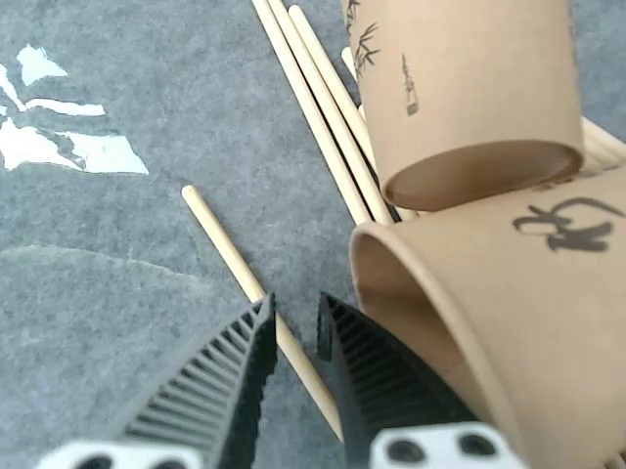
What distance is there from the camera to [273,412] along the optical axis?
14.0 centimetres

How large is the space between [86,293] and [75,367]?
0.081 feet

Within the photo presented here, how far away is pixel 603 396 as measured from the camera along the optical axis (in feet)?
0.235

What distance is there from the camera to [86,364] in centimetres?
14.7

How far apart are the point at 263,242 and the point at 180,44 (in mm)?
91

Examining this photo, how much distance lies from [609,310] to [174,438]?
3.09 inches

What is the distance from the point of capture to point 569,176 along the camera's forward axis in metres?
0.119

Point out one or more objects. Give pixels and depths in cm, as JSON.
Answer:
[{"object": "lone chopstick", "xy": [235, 265], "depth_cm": 15.1}]

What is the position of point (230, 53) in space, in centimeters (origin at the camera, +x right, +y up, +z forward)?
(-3.3, 7.3, 17.7)

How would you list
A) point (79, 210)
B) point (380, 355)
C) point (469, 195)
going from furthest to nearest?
point (79, 210)
point (469, 195)
point (380, 355)

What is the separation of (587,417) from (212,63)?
166 mm

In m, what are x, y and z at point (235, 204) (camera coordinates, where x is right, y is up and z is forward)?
(-0.028, 0.011, 0.160)

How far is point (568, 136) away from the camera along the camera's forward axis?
103mm

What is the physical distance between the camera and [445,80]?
0.345 ft

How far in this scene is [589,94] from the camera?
0.165m

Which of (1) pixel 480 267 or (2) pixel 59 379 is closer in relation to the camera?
(1) pixel 480 267

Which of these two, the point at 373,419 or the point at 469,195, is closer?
the point at 373,419

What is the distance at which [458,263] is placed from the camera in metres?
0.081
